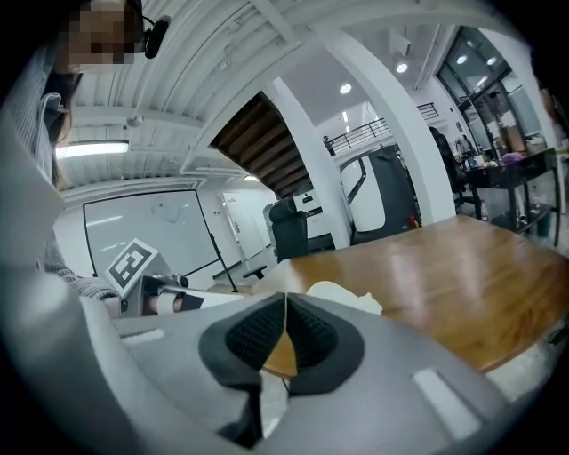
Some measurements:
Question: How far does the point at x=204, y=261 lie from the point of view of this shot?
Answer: approximately 1.266 m

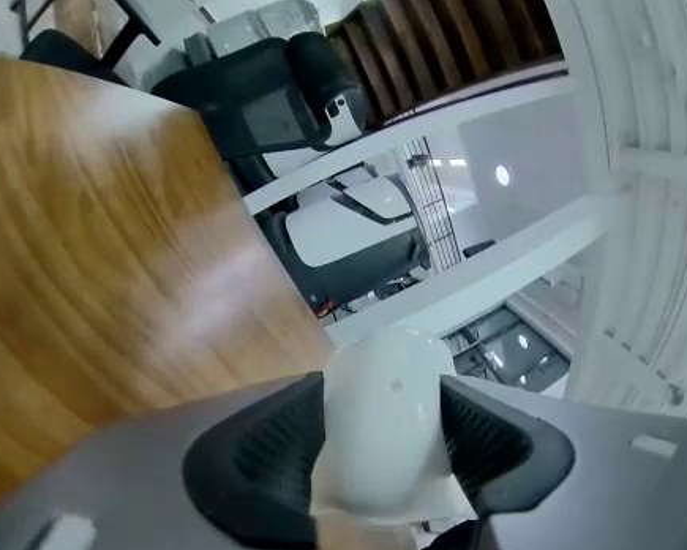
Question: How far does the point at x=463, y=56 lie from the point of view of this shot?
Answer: approximately 1.340 m

